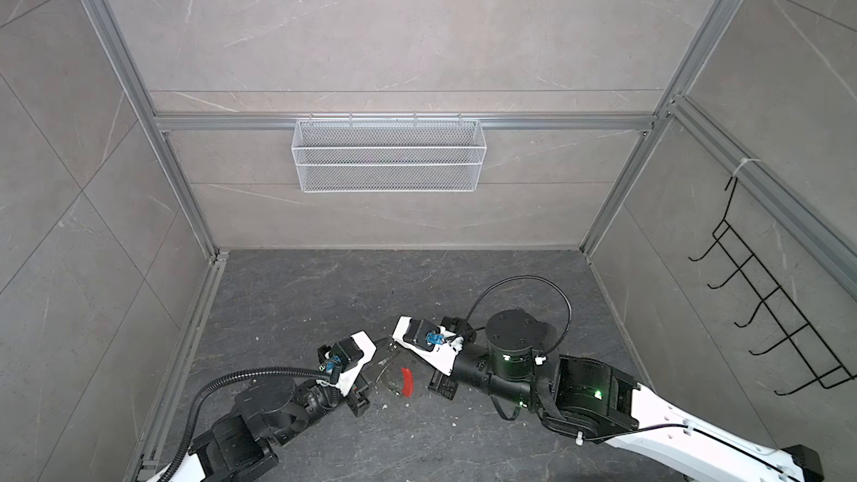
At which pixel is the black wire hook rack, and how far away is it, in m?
(769, 295), 0.689 m
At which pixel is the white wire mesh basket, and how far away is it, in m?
(348, 164), 0.948 m
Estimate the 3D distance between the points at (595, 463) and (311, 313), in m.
0.756
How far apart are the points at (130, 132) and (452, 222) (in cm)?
84.3
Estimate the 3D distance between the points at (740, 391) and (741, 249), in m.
0.270
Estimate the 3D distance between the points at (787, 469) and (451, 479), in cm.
53.9
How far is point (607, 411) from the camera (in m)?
0.408
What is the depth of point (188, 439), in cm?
45.9
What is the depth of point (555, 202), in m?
1.128
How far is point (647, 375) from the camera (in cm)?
101.5
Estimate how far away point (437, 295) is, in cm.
112.8
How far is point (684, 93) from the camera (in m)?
0.873
